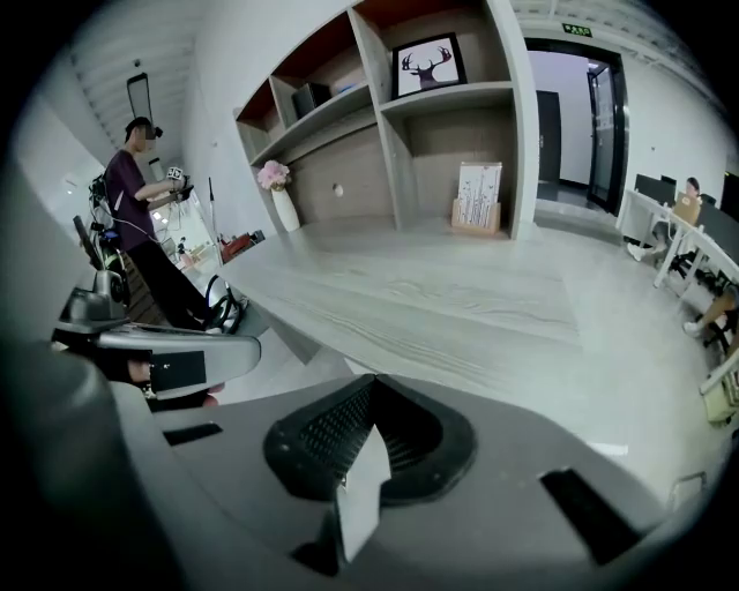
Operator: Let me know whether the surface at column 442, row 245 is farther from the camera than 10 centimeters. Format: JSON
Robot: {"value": true}
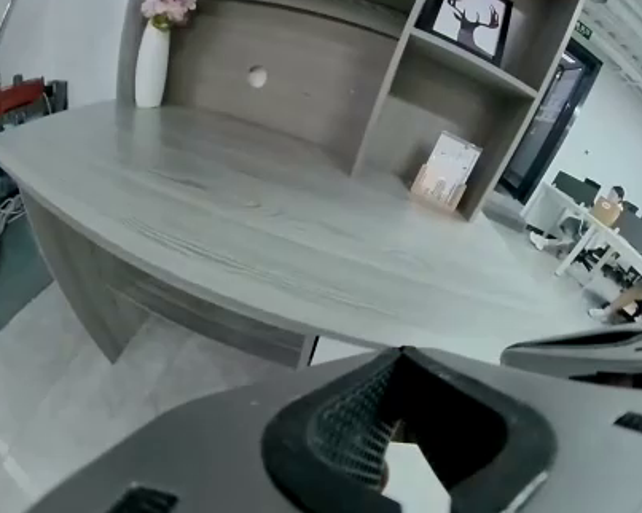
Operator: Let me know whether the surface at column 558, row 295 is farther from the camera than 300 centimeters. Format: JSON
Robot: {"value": false}
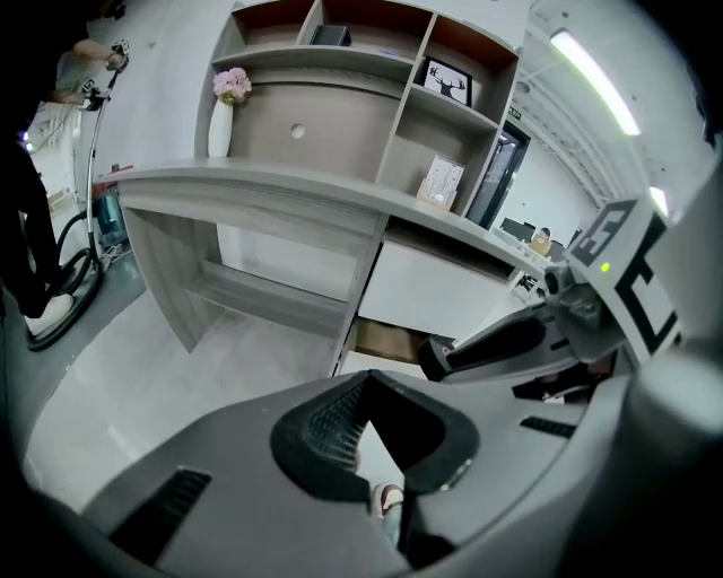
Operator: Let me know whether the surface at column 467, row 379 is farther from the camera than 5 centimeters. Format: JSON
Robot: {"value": true}
